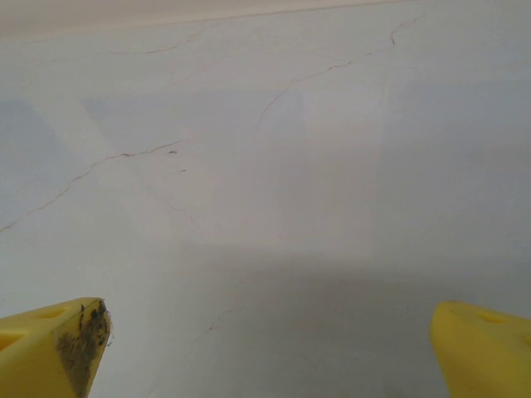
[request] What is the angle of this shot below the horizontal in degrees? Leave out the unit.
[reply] 51
